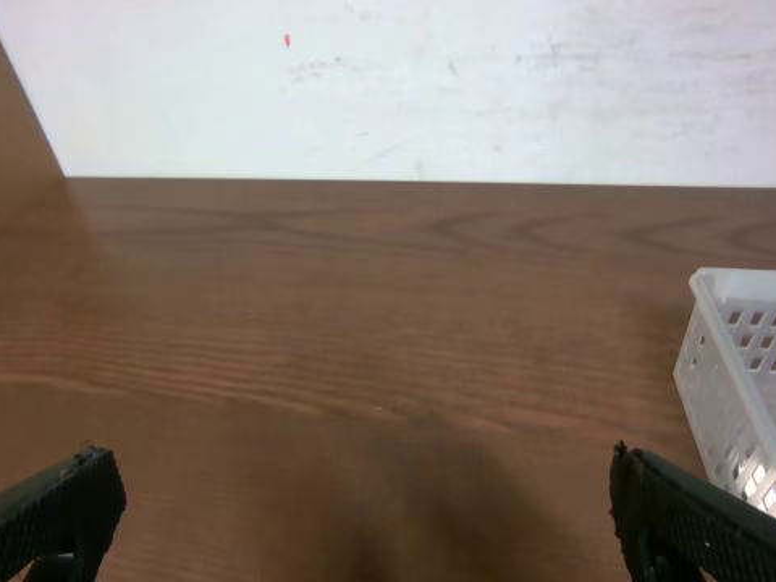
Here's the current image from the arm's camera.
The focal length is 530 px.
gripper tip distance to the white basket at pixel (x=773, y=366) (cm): 39.9
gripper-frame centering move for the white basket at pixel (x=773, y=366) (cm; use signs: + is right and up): [29.2, -13.6]
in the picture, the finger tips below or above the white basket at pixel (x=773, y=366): below
